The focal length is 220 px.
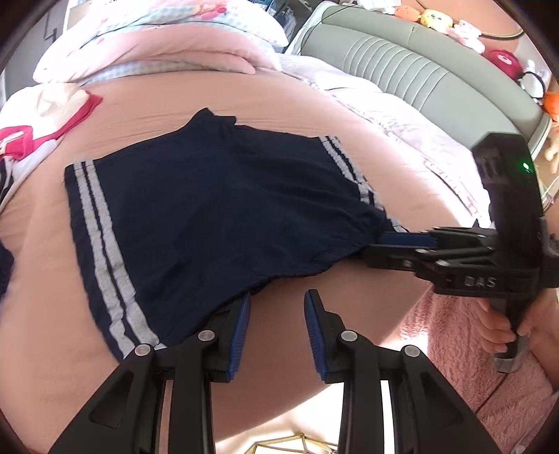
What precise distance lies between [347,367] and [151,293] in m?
0.124

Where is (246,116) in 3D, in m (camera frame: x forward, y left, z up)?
(0.308, 0.052, 0.198)

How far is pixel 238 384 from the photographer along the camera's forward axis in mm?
104

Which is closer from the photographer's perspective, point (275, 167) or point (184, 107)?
point (275, 167)

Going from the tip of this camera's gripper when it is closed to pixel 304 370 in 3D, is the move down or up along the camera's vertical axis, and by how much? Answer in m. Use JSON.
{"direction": "down", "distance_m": 0.049}

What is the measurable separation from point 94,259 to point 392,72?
1109 millimetres

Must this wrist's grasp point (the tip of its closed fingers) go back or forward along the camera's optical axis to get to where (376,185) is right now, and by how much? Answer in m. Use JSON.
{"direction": "forward", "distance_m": 0.146}

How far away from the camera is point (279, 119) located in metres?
0.333

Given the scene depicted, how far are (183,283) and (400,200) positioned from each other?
29.0 cm

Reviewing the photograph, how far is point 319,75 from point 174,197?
2.514 ft

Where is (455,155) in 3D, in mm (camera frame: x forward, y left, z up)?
(381, -454, 212)

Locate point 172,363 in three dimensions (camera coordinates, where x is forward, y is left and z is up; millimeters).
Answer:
(64, 40, -47)

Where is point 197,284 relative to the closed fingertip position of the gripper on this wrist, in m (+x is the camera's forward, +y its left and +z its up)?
(0.004, 0.054, 0.004)

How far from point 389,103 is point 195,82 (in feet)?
1.980

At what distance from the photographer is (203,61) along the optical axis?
0.483 m

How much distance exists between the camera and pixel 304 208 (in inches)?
7.43

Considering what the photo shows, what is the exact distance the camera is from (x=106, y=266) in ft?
0.403

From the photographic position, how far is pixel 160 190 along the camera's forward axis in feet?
0.553

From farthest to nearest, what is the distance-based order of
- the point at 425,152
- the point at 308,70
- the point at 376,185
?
the point at 308,70 > the point at 425,152 > the point at 376,185

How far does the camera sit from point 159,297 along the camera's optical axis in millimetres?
123

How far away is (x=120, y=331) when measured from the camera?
103 millimetres

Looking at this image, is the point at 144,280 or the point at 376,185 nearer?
the point at 144,280

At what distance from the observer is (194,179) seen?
18.4 centimetres

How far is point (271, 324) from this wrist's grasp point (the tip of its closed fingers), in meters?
0.021

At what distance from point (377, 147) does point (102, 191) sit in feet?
1.516

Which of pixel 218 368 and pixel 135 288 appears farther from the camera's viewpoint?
pixel 135 288

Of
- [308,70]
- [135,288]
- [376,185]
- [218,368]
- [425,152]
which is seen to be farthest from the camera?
[308,70]
